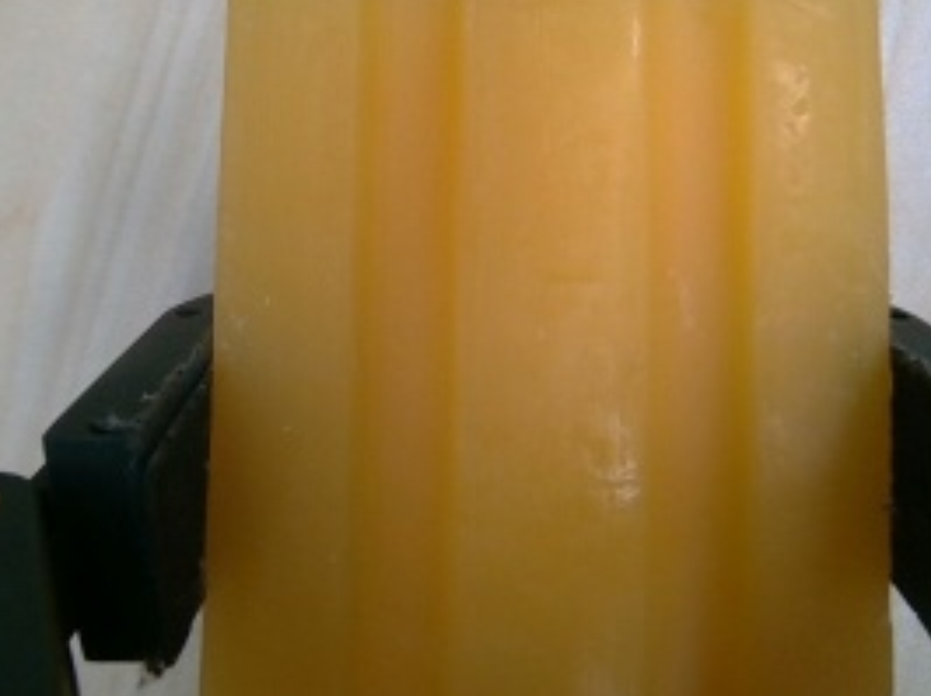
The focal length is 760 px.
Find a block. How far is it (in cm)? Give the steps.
Pixel: (544, 341)
Edge pixels: (218, 325), (887, 325)
Span in pixels = 887 − 218 = 669 px
Actual span ≈ 6.8 cm
Depth = focal length × actual span ÷ span in pixels = 760 × 6.8 ÷ 669 = 7.7 cm
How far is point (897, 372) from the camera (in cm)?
7.9
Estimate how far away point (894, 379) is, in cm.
7.9
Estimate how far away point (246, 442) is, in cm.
7.6
